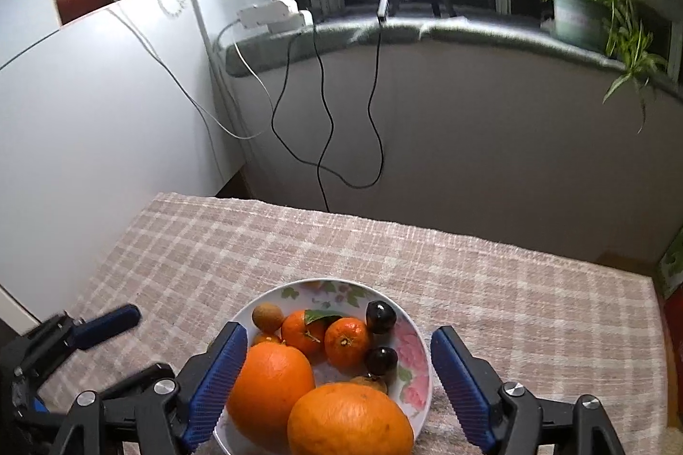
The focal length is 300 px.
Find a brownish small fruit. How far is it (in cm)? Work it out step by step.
Position in the image: (266, 316)
Endpoints: (257, 306), (279, 328)
Size in pixels = √((279 - 257)² + (328 - 306)²) = 31 px
Real size ≈ 2.6 cm
Distance from the camera = focal length × real size / size in pixels = 300 × 2.6 / 31 = 25.2 cm
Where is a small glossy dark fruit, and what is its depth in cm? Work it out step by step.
Position in the image: (381, 316)
Endpoints: (381, 300), (381, 334)
Size in pixels = 334 - 300 = 34 px
Real size ≈ 2.6 cm
Distance from the camera = focal length × real size / size in pixels = 300 × 2.6 / 34 = 22.9 cm
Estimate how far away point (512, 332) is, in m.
0.23
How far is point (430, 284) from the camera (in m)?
0.28
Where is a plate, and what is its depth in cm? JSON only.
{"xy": [410, 386], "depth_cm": 19.5}
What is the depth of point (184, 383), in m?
0.07
